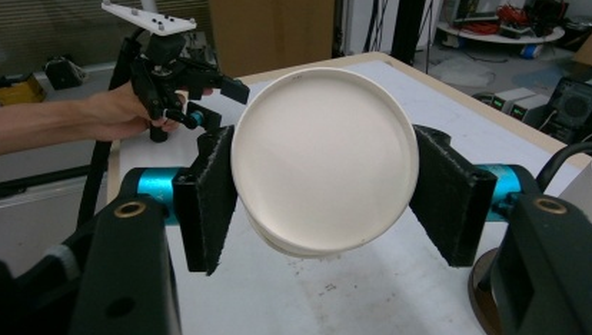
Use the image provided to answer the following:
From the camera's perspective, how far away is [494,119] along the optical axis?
48.5cm

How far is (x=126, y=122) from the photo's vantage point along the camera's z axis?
39.9 centimetres

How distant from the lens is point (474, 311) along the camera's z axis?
0.777 feet

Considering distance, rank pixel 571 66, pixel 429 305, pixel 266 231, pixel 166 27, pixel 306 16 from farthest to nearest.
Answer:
pixel 571 66, pixel 306 16, pixel 166 27, pixel 429 305, pixel 266 231

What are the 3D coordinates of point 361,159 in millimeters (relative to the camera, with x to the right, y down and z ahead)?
(21, -3, 99)

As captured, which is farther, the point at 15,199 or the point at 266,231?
the point at 15,199

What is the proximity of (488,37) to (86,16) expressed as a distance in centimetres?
311.3

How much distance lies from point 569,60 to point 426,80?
275.0 centimetres

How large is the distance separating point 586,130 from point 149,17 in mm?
1707

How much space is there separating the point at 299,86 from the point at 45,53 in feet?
9.630

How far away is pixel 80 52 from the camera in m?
2.337

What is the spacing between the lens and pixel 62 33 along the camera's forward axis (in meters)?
2.211

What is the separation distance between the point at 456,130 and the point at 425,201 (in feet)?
1.266

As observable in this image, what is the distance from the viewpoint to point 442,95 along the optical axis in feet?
1.687

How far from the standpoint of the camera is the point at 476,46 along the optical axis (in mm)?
2797

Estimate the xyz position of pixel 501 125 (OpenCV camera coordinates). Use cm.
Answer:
(31.3, -6.4, 47.0)

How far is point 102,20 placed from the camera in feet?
7.367

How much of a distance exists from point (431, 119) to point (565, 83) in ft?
4.260

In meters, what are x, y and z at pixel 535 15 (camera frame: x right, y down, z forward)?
(2.069, -1.316, 2.659)

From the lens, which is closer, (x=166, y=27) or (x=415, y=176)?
(x=415, y=176)

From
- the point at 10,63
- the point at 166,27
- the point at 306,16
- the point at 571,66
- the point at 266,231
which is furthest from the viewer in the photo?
the point at 571,66

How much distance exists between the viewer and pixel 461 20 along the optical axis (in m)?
2.711

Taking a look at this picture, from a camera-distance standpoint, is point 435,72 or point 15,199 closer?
point 15,199
